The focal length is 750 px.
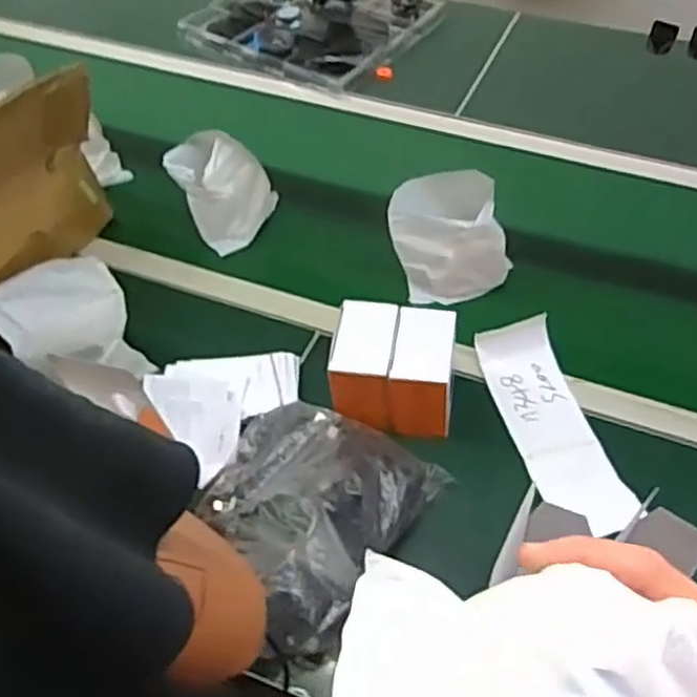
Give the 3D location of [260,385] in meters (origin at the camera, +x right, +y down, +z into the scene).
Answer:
(-0.100, 0.043, 0.886)

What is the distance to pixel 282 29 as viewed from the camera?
1.34 m

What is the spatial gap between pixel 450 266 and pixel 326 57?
1.884ft

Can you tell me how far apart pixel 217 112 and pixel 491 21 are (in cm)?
56.9

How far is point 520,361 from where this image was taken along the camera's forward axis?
2.932 feet

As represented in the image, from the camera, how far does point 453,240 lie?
91.7 cm

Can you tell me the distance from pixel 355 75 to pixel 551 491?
82.3 cm

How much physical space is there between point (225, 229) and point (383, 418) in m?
0.39

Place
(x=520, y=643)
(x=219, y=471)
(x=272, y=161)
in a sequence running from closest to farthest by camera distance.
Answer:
(x=520, y=643), (x=219, y=471), (x=272, y=161)

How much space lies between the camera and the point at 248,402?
2.870 feet

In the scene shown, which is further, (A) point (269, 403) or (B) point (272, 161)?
(B) point (272, 161)

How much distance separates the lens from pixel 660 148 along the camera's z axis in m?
1.33

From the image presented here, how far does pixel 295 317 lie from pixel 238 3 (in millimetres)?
762

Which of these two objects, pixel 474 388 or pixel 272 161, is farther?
pixel 272 161

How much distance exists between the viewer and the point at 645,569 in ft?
0.83

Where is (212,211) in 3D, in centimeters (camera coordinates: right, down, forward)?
(-18.3, -18.6, 103.7)

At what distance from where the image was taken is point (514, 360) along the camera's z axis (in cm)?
89.4

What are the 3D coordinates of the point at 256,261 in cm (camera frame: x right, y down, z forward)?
(-15.6, -14.9, 130.9)

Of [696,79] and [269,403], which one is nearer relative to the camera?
[269,403]

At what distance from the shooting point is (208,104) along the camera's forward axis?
3.841 feet

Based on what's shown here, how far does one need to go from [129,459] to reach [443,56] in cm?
117.7

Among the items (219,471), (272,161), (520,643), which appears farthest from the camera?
(272,161)

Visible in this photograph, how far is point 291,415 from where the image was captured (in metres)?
0.85
